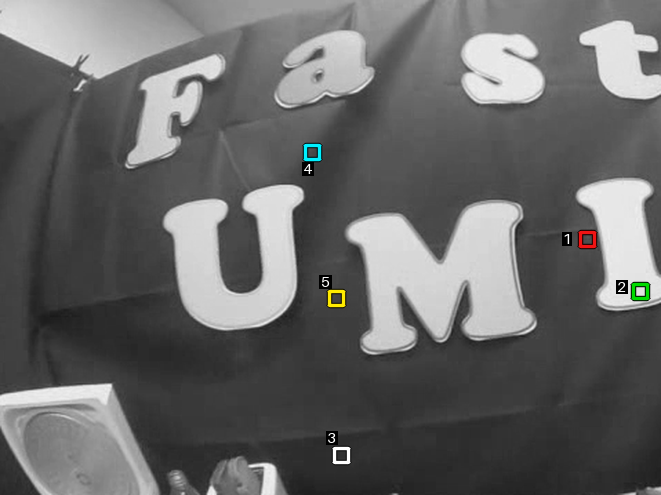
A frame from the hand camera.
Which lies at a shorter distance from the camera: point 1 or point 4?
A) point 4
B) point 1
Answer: B)
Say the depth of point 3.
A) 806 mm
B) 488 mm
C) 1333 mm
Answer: A)
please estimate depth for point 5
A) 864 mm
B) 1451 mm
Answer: A)
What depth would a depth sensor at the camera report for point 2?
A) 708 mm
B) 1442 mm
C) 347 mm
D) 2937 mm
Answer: A)
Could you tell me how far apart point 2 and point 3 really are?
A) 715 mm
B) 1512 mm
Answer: A)
